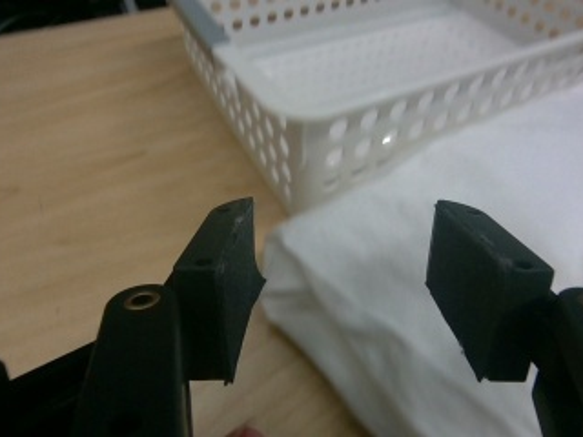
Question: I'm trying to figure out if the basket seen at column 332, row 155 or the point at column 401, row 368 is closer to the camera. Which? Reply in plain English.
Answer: The point at column 401, row 368, it seems.

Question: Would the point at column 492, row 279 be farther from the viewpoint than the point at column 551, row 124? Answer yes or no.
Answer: no

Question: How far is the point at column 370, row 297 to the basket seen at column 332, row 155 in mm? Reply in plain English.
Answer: Close to 64mm.

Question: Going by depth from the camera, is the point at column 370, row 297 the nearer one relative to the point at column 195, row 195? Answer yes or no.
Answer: yes

